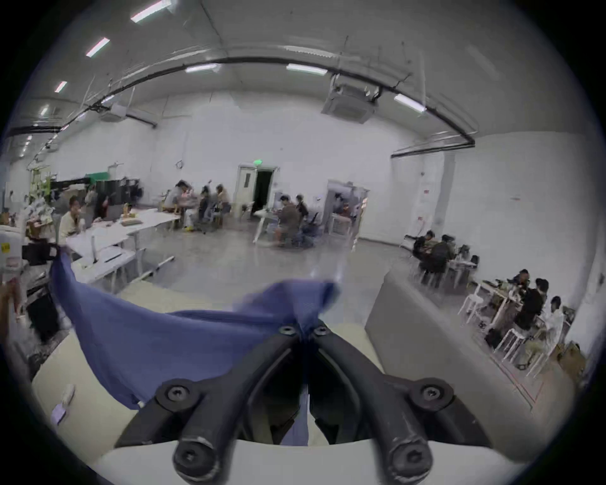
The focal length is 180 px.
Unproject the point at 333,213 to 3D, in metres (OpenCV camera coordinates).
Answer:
(1.215, -1.154, 6.957)

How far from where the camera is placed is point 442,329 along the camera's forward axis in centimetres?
54.6

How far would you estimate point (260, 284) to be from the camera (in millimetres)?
2647

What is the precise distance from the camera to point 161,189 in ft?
20.26

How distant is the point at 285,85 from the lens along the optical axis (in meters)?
4.90

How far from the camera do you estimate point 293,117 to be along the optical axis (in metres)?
5.77

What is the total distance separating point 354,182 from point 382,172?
1.32 m

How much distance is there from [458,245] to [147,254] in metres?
8.87

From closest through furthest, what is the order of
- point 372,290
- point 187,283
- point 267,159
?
1. point 187,283
2. point 372,290
3. point 267,159

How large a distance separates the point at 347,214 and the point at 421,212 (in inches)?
128.12

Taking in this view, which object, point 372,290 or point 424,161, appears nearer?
point 372,290

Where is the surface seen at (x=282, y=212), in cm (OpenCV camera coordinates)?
(-46.7, -69.1, 401.2)

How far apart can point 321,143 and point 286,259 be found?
4.83m

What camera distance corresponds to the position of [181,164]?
19.647 feet

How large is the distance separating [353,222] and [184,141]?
7.98m

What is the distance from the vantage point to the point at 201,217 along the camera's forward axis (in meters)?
4.27

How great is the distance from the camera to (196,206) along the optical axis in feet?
14.02

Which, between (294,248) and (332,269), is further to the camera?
(294,248)

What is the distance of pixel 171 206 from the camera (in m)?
4.08

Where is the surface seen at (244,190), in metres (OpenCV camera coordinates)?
(-2.282, -2.016, 6.551)

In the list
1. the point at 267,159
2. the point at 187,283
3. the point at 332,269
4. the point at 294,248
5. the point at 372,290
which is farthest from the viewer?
the point at 267,159

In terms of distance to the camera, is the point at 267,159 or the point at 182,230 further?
the point at 267,159

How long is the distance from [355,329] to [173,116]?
32.025 feet
